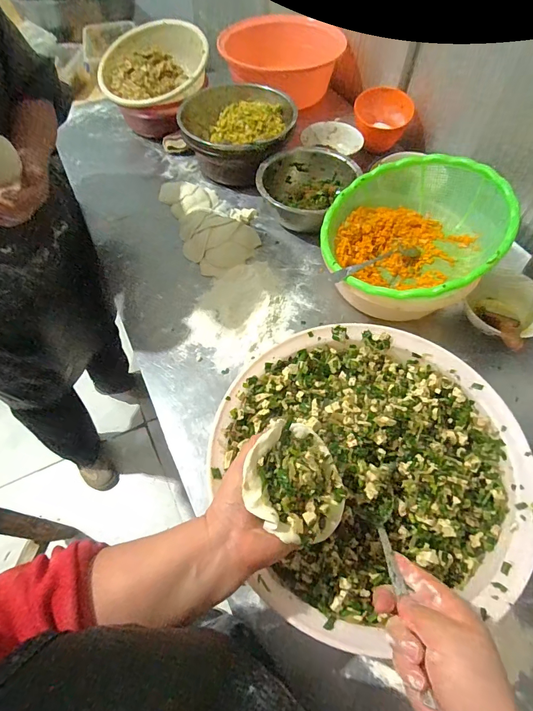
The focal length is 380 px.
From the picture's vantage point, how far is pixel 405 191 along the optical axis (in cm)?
73.6

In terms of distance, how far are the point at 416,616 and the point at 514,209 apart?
56.4cm

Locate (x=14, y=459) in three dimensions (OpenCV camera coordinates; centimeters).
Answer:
(-100.6, 41.4, 151.1)

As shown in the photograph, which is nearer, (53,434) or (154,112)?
(154,112)

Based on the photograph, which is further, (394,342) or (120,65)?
(120,65)

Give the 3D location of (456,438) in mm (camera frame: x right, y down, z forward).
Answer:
(235, 102, 467)

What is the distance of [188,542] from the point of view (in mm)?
307

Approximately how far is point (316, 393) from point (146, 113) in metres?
0.952

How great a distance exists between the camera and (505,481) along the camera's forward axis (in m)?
0.435

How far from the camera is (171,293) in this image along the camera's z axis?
734mm

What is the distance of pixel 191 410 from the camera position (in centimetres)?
61.1

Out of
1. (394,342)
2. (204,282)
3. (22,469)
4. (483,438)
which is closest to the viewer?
(483,438)

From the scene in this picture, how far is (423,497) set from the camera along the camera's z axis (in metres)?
0.418

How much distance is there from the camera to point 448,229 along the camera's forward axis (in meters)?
0.702

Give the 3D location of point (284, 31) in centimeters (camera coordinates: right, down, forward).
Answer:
(4.8, -86.4, 101.0)

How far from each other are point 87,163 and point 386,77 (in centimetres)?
85.3

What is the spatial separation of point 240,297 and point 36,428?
2.448ft

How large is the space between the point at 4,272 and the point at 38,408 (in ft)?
1.500

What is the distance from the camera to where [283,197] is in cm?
85.8

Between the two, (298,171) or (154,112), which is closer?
(298,171)

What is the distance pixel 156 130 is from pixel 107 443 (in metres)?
1.025

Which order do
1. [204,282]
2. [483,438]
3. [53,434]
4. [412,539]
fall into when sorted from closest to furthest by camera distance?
[412,539]
[483,438]
[204,282]
[53,434]

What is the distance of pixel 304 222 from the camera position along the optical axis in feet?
2.581
